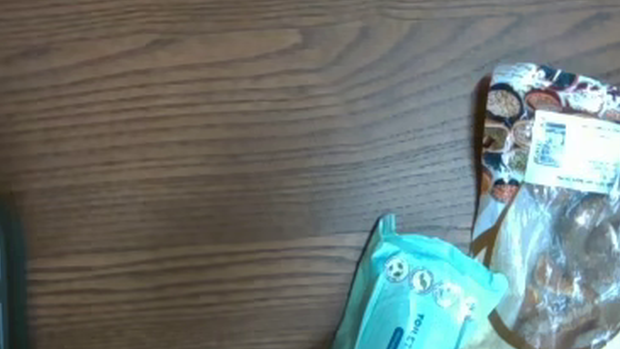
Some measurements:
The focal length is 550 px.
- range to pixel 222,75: 33.2 cm
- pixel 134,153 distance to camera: 33.0 cm
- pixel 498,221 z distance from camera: 29.7 cm
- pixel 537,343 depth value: 27.9 cm
